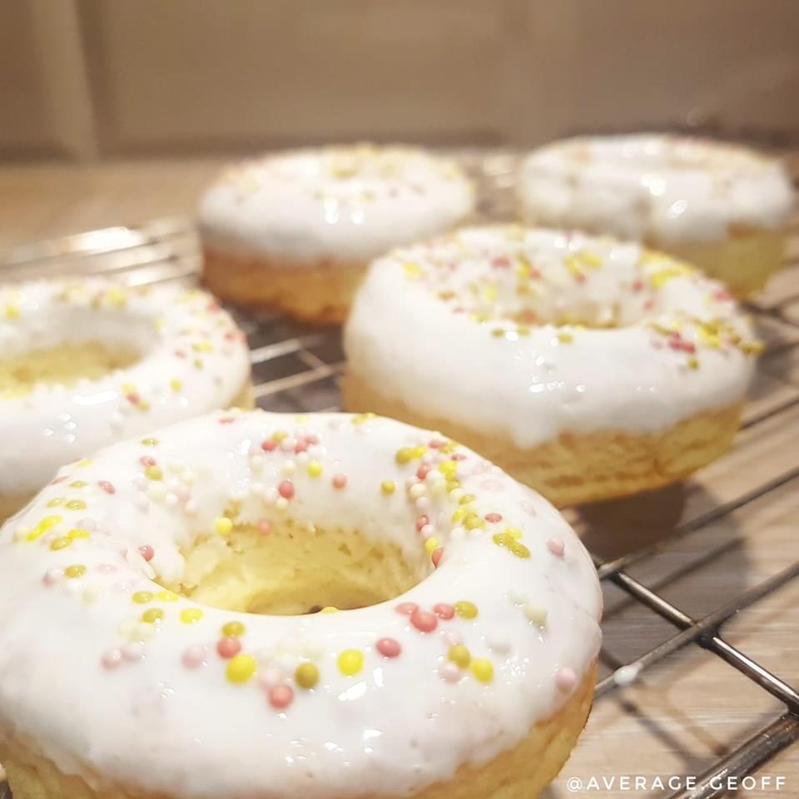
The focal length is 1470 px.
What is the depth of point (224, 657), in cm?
20.1
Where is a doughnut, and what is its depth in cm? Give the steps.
Pixel: (553, 355)
Edge pixels: (349, 319), (742, 392)
Size in the image = √((742 − 349)² + (392 − 319)²) = 400 px
Actual size ≈ 7.5 cm
Depth = focal length × actual size / size in the image = 1470 × 7.5 / 400 = 27.6 cm
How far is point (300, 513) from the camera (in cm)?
24.4
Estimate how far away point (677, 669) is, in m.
0.242
